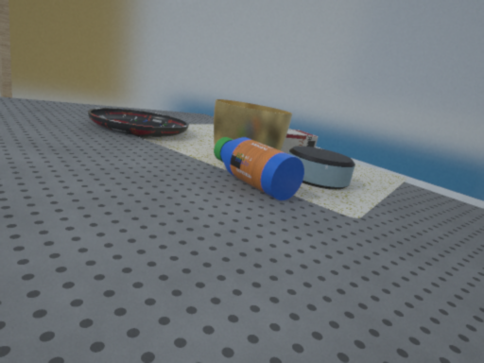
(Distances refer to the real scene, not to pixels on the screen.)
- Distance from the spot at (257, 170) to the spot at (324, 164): 10.2 centimetres
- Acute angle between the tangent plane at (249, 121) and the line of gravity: 4°
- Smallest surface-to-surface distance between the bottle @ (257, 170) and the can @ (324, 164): 4.5 centimetres
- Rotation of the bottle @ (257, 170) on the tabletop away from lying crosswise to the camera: 52°
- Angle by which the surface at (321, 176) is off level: 90°
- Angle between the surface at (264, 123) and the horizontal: 87°
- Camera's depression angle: 17°
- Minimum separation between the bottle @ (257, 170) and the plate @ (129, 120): 12.8 centimetres
